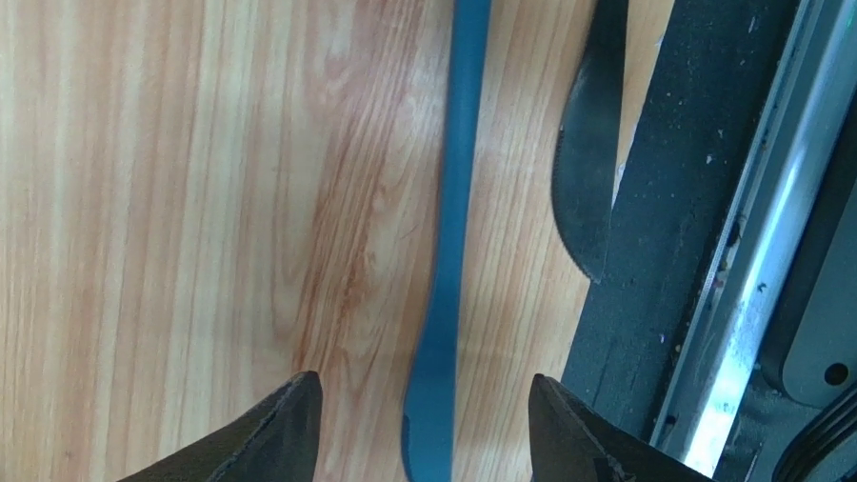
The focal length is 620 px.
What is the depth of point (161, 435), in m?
0.166
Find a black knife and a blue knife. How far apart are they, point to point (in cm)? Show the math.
Black knife: at (589, 154), depth ≈ 15.2 cm
Blue knife: at (447, 253), depth ≈ 15.6 cm
Offset in the image plane ≈ 4.2 cm
Depth offset = 15.6 − 15.2 = 0.4 cm
Straight-line distance = √(offset in the image plane² + depth offset²) = √(4.2² + 0.4²) = 4.2 cm
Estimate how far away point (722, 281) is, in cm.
16.7
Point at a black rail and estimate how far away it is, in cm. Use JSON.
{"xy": [668, 253], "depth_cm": 16.4}
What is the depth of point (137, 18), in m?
0.141
